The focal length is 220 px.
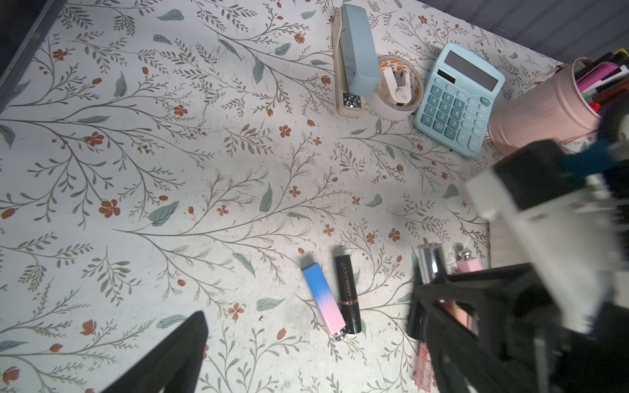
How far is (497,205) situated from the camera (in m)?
0.13

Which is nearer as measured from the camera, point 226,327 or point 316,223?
point 226,327

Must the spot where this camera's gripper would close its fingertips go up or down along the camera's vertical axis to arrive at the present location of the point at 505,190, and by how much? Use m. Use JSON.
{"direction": "up", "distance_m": 0.054}

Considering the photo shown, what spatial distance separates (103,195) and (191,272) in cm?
11.9

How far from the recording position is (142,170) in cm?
24.3

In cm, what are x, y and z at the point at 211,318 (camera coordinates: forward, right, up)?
(22.6, -10.5, -11.7)

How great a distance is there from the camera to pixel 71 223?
0.712ft

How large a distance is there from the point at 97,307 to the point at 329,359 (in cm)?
23.5

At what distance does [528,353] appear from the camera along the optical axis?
0.11 metres

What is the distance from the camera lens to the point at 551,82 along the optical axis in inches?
11.92

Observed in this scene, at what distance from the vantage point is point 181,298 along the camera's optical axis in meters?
0.22

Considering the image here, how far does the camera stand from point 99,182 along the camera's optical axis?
0.756 feet

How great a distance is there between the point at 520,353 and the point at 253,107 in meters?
0.32

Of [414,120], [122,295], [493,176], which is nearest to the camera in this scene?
[493,176]

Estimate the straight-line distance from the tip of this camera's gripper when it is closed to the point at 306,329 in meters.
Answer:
0.17

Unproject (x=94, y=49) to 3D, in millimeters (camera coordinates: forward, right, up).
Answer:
(260, -261, 163)

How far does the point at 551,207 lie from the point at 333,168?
0.21m

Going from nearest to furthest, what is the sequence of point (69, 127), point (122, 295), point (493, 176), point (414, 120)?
point (493, 176), point (122, 295), point (69, 127), point (414, 120)

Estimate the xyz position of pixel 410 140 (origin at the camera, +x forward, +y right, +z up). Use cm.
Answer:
(33.9, 14.8, 8.0)

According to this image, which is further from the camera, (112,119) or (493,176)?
(112,119)

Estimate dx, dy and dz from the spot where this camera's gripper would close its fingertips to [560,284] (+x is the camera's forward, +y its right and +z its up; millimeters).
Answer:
(17, 126, 8)

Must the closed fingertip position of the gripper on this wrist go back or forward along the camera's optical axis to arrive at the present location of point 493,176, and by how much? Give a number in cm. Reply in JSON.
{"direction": "forward", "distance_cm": 4.0}

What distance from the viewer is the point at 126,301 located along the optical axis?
0.698 ft

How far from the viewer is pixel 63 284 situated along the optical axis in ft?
0.67

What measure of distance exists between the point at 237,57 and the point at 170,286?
28.0 cm

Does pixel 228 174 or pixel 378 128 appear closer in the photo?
pixel 228 174

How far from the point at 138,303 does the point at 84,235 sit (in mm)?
83
